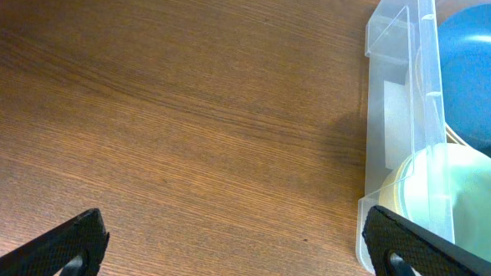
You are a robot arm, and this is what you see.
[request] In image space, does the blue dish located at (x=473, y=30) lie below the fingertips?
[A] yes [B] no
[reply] B
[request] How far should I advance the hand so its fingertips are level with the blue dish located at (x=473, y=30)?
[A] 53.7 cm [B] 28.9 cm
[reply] B
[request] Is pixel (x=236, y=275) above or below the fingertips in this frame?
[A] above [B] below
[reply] B
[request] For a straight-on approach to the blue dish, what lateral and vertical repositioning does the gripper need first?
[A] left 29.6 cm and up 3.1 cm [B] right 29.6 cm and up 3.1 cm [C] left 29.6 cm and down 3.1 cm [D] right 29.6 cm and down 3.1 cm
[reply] B
